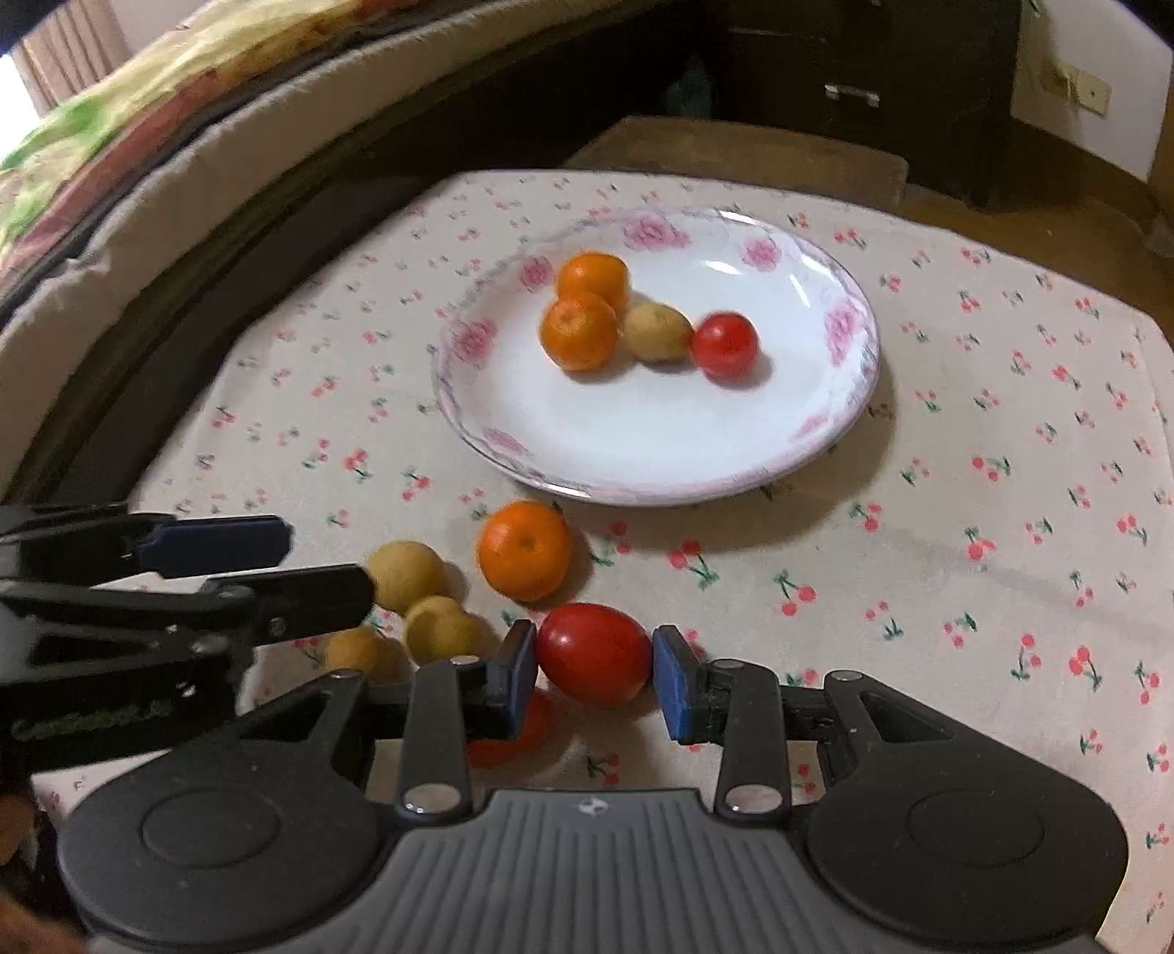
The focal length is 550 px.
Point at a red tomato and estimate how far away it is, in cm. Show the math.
Pixel: (595, 654)
Edge pixels: (572, 697), (616, 610)
Size in the image = sqrt((616 - 572)**2 + (697 - 610)**2) = 97 px
Real size ~ 2.6 cm
Distance from the camera = focal length * real size / size in the image = 550 * 2.6 / 97 = 14.7 cm
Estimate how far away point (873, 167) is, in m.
0.337
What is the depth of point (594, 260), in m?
0.234
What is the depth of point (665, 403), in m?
0.222
